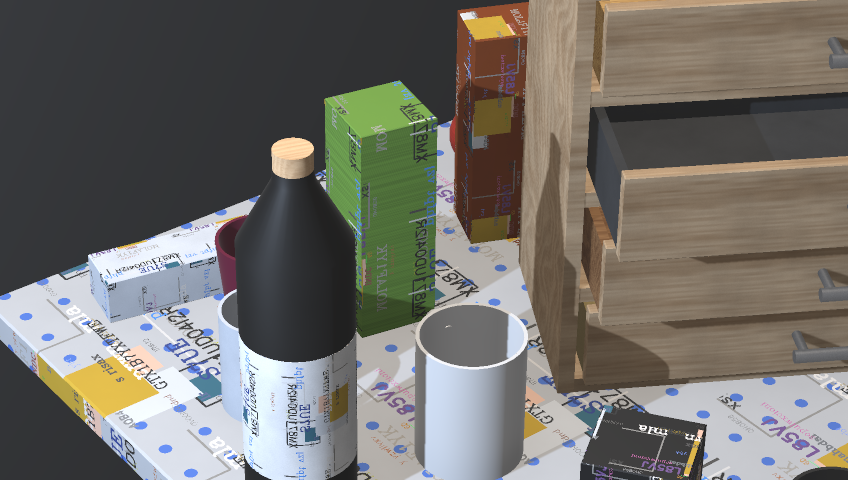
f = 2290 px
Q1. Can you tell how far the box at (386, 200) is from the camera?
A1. 189 cm

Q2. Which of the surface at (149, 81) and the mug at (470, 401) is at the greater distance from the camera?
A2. The surface at (149, 81)

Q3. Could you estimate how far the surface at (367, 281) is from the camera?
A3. 193 cm

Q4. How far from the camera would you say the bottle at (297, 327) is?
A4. 165 cm

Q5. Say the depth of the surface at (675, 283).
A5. 178 cm

